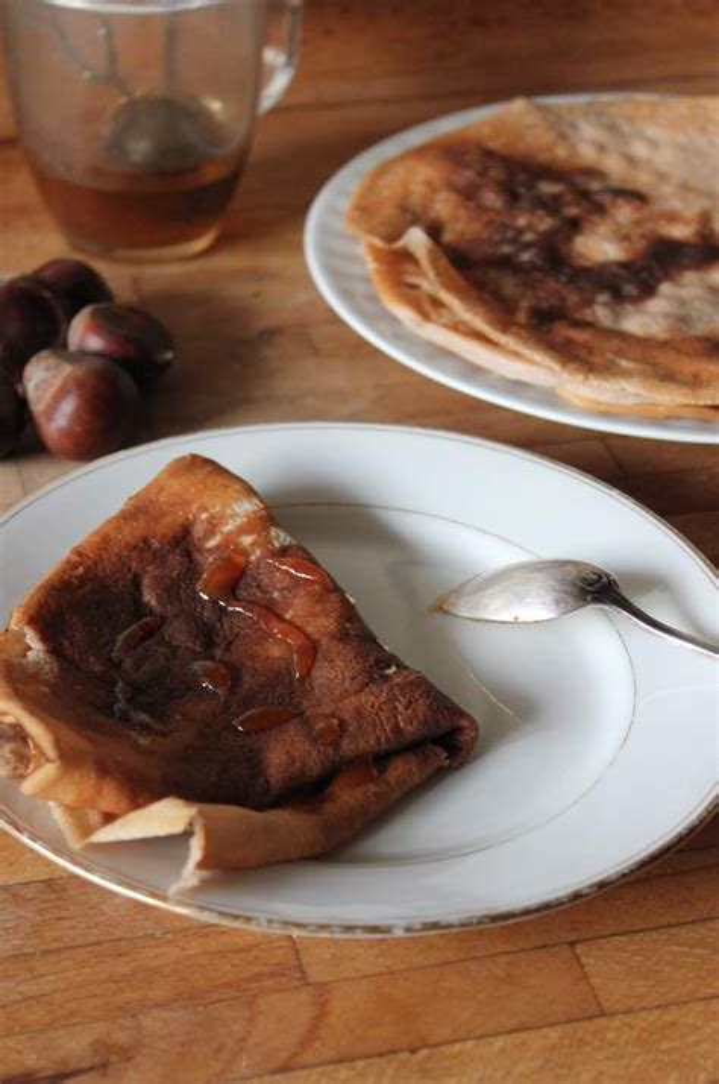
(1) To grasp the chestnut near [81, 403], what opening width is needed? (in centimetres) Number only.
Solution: 2.9
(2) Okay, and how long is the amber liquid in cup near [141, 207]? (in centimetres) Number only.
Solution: 5.6
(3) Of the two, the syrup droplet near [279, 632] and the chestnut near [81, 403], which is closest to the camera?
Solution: syrup droplet
